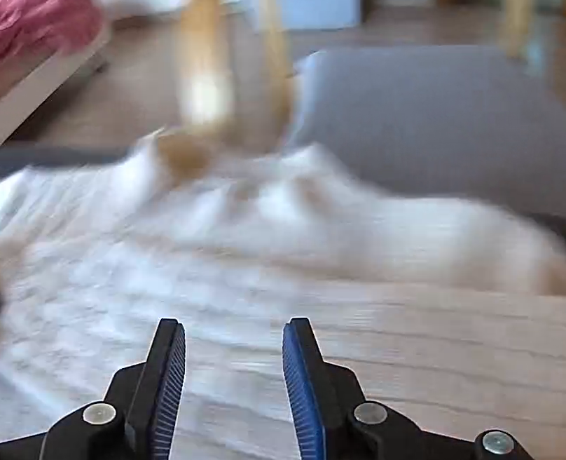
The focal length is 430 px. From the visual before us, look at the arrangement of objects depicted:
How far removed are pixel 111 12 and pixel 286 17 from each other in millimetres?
1255

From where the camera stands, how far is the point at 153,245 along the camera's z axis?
0.23 metres

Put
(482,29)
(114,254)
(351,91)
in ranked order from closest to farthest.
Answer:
(114,254) → (351,91) → (482,29)

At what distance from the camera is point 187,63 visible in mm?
323

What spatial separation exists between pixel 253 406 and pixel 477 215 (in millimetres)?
150

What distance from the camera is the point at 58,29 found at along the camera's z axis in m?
1.46

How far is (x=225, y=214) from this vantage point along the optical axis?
0.799ft

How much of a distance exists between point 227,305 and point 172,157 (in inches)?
4.96

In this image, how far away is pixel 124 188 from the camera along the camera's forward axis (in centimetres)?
26.7

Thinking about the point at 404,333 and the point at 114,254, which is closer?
the point at 404,333

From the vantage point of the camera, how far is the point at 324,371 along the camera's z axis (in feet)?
0.30

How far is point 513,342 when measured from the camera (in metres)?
0.17

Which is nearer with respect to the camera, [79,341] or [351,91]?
[79,341]

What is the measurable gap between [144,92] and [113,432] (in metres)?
1.79

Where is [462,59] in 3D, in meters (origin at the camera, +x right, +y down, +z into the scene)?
(0.272, -0.245, 0.560)

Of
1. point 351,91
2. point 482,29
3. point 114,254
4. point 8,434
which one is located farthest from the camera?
point 482,29

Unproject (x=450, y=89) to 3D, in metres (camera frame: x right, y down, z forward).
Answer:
(0.220, -0.176, 0.503)

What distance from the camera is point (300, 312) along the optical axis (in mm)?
198

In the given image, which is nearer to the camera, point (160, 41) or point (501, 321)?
point (501, 321)

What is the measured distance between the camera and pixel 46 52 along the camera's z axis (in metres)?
1.44

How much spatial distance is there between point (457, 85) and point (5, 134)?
58.82 inches

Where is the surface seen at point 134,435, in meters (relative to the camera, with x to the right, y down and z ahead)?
(-0.027, 0.039, 0.070)

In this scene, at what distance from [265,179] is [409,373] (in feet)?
0.47
